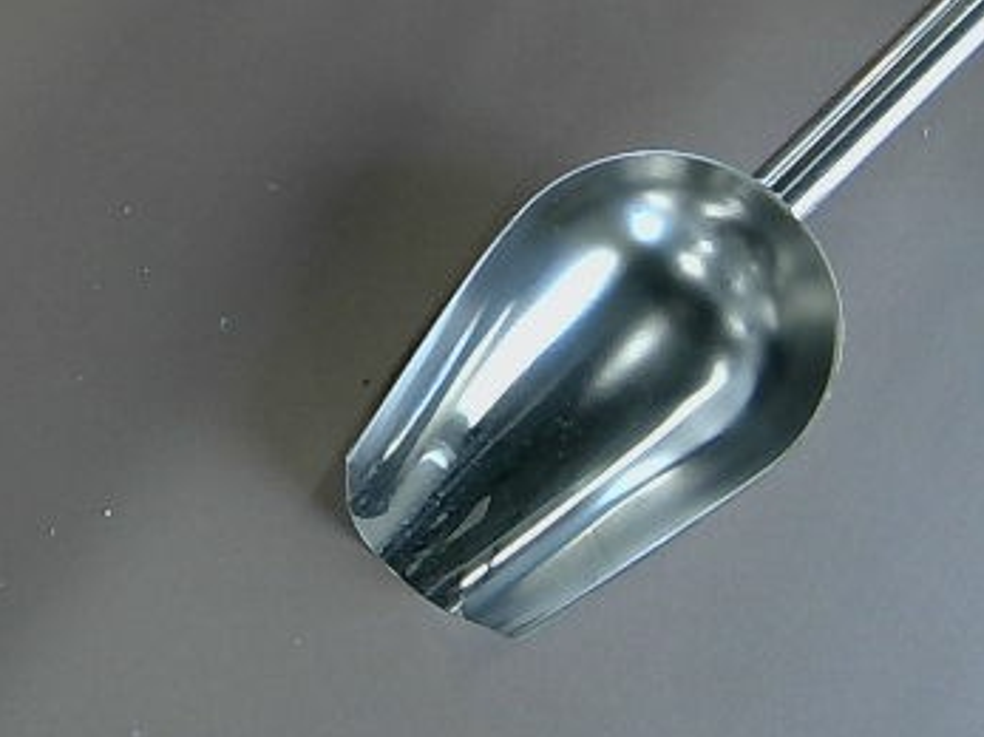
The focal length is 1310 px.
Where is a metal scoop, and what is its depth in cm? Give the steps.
Position in the image: (633, 352)
Edges: (602, 161), (826, 385)
Span in pixels = √((826 - 602)² + (385 - 161)²) = 317 px
Physical span ≈ 8.5 cm
Distance from the camera = focal length · physical span / span in pixels = 1310 · 8.5 / 317 = 35.1 cm
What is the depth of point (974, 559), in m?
0.391
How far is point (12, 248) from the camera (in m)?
0.383
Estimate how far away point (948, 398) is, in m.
0.397
